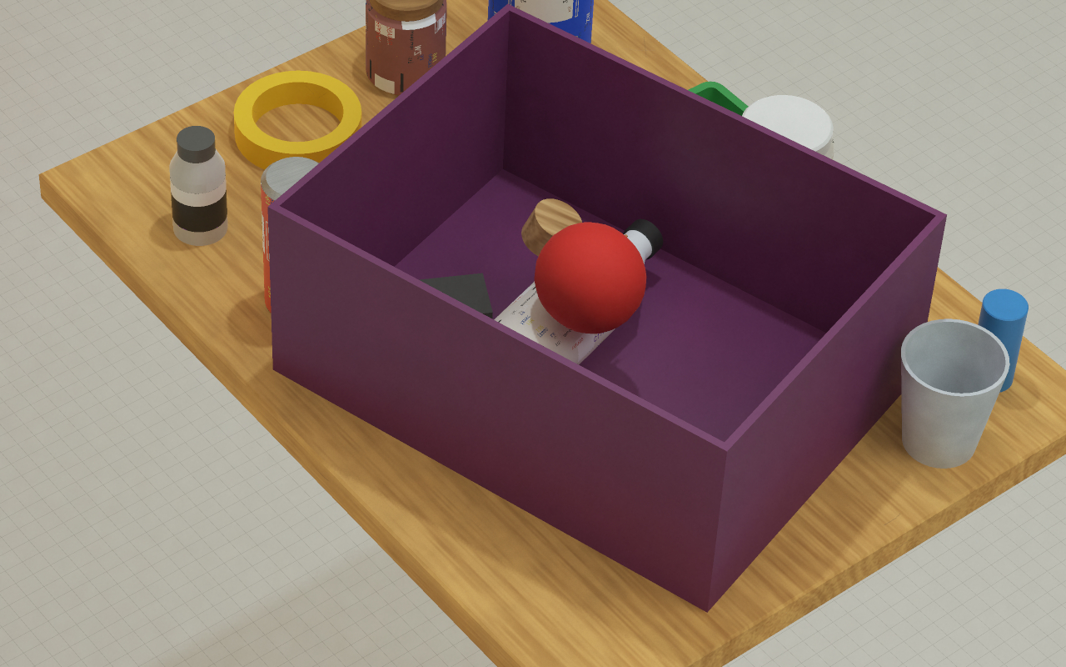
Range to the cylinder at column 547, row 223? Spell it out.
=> Eight feet.
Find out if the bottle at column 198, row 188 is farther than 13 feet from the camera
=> No.
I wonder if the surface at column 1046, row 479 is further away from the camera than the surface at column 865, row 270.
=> Yes.
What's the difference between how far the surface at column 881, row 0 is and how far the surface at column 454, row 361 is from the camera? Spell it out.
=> Seven feet.
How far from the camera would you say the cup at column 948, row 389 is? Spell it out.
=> Eight feet.
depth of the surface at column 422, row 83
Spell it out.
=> Eight feet.
